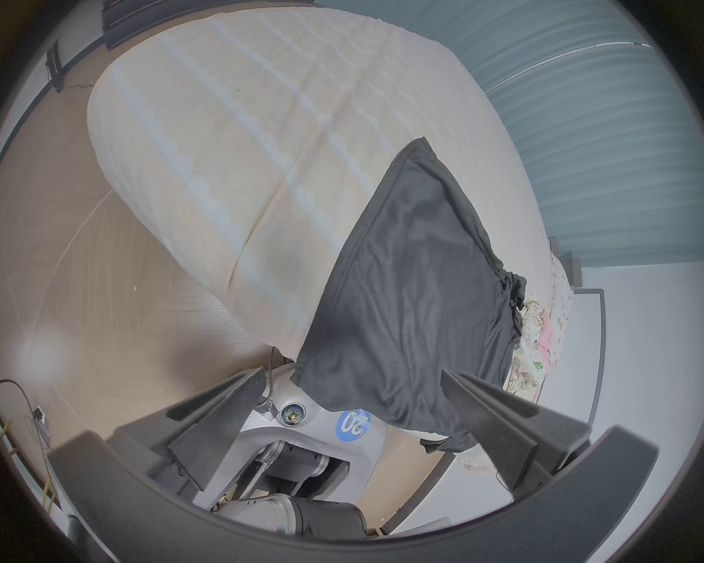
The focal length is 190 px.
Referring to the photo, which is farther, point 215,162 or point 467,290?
point 467,290

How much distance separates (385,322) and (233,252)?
0.529 feet

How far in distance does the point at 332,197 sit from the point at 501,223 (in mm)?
476

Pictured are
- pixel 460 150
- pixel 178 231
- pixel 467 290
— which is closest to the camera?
pixel 178 231

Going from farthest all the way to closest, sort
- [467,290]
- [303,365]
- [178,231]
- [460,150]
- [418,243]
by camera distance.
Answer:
[460,150]
[467,290]
[418,243]
[303,365]
[178,231]

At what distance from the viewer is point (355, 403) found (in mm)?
187

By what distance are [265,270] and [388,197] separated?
0.523ft

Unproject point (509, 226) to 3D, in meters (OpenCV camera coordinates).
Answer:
(0.469, -0.161, 0.448)

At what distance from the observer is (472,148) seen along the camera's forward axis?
0.36 meters

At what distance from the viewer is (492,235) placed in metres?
0.37

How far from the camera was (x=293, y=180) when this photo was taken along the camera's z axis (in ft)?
0.53

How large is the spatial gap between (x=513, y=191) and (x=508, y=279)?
41.1 cm

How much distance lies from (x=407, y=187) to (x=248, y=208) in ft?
0.62

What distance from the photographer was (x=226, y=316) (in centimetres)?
49.0

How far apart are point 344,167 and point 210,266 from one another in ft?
0.54

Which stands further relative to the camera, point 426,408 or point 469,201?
point 469,201

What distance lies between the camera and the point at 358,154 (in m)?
0.20

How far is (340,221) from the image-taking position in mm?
186

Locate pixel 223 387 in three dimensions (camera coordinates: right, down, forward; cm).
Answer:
(-5.3, 4.4, 6.3)

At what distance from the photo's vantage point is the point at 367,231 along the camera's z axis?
19.6 cm

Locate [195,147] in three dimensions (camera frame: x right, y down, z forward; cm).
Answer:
(-13.8, -11.9, 11.6)

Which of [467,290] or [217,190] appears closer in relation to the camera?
[217,190]

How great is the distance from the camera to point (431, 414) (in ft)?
0.78
